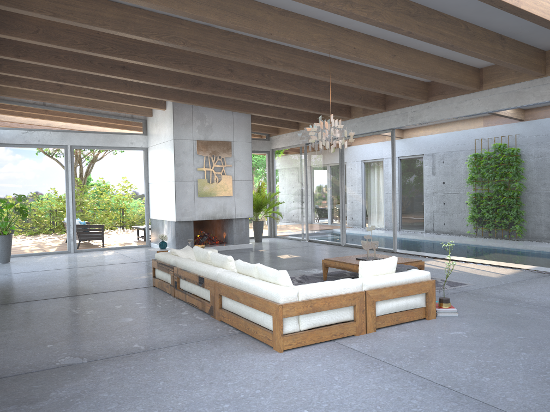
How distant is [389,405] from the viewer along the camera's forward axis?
3128 millimetres

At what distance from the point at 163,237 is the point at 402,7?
4.76 m

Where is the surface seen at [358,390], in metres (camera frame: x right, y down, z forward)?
(0.58, 1.29, 3.38)

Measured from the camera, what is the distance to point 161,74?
9210mm

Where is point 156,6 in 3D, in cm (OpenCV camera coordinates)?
(-139, -233, 564)

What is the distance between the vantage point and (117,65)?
8.79m

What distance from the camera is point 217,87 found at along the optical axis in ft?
32.2

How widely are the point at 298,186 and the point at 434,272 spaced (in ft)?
20.7

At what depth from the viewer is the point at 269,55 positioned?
25.3 feet

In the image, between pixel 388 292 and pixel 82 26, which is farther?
pixel 82 26

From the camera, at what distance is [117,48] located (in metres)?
7.65

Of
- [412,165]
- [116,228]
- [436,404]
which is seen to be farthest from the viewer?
[412,165]

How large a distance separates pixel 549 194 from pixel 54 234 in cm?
1220

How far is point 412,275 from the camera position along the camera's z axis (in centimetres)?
507

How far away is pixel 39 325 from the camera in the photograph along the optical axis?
5291mm

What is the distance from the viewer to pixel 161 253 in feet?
23.9

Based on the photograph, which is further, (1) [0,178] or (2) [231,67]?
(1) [0,178]

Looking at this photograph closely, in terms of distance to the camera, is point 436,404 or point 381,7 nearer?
point 436,404

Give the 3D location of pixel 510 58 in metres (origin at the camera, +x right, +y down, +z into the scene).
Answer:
(3.45, -2.16, 7.09)

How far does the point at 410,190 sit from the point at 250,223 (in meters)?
5.42

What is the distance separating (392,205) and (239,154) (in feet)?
13.0

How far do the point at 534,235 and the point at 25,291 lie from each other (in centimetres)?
1145

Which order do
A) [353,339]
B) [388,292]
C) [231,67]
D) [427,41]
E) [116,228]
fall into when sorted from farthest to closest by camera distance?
[116,228] → [231,67] → [427,41] → [388,292] → [353,339]
